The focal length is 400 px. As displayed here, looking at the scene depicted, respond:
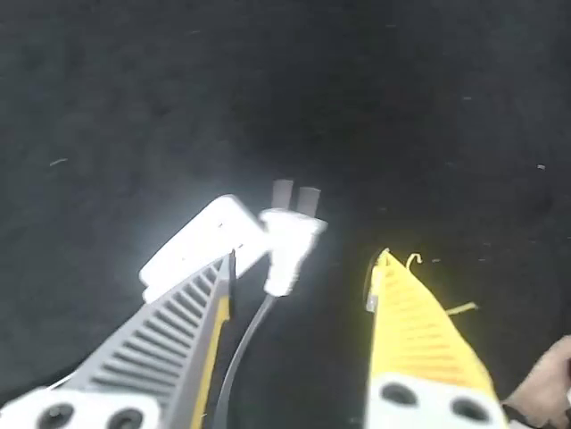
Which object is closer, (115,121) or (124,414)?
(124,414)

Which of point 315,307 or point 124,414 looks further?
point 315,307

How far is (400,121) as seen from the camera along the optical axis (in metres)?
0.200

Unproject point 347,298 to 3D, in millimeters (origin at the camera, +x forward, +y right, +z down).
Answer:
(199, 35, 44)

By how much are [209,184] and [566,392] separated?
205 mm

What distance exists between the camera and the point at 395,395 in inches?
3.04

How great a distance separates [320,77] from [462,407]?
0.160 metres

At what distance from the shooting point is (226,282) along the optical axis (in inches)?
4.50

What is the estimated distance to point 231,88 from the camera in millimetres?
196

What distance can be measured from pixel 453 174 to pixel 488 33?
7.3cm

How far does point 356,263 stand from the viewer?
0.199 m

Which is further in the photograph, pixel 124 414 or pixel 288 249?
pixel 288 249

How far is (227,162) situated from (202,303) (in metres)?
0.102

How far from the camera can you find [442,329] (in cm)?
9.5

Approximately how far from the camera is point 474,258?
20.1 centimetres

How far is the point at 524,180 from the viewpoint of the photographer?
20.2cm

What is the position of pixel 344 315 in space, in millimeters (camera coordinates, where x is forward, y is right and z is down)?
(199, 34, 51)

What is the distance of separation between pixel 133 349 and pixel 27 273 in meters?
0.134

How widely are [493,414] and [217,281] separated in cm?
7.0

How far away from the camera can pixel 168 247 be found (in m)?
0.193

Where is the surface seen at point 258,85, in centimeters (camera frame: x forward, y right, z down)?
(19.7, -0.8, -6.0)
